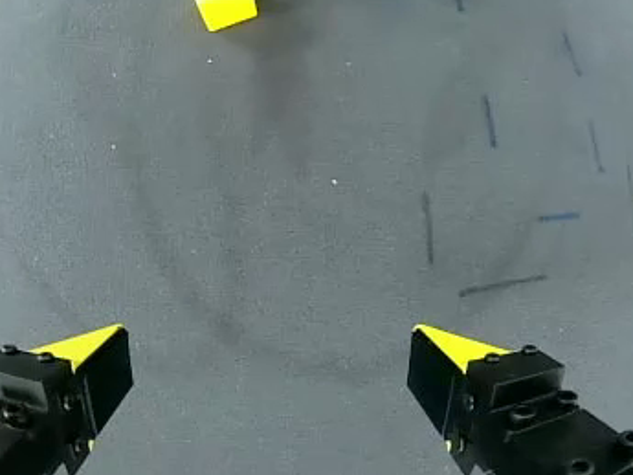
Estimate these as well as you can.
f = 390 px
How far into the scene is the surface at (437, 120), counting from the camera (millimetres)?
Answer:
Close to 195 millimetres.
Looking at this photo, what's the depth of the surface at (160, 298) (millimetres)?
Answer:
Close to 191 millimetres.
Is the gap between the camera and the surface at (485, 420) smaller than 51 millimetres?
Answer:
no
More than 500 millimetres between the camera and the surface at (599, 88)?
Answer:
no
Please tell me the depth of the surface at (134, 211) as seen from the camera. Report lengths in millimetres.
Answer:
The camera is 192 millimetres from the surface at (134, 211).
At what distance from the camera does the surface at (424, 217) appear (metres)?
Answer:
Estimated at 0.194 metres.
